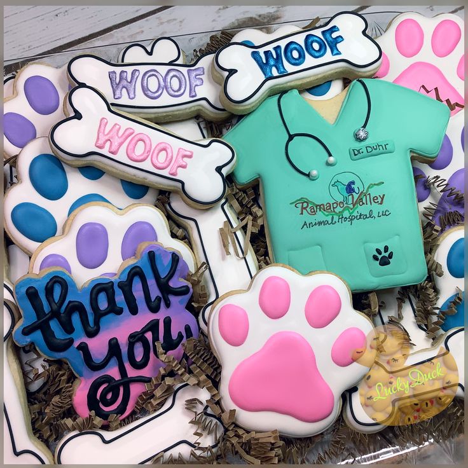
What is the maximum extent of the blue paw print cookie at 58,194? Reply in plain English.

About 0.07 m, I think.

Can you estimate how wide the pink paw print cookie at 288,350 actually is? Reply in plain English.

Close to 0.07 m.

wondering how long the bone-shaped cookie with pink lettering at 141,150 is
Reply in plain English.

Estimated 0.08 m.

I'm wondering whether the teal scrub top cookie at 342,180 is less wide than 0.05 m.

nope

